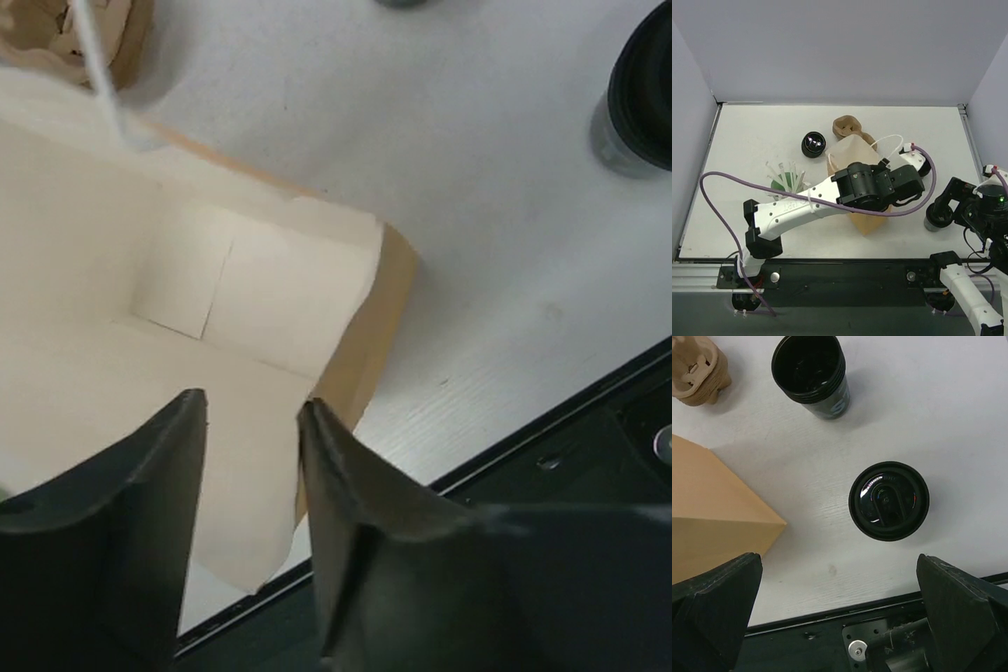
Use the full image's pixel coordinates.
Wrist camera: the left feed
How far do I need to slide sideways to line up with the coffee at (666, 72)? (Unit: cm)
Right by 19.0 centimetres.
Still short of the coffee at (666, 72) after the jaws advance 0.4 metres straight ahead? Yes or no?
No.
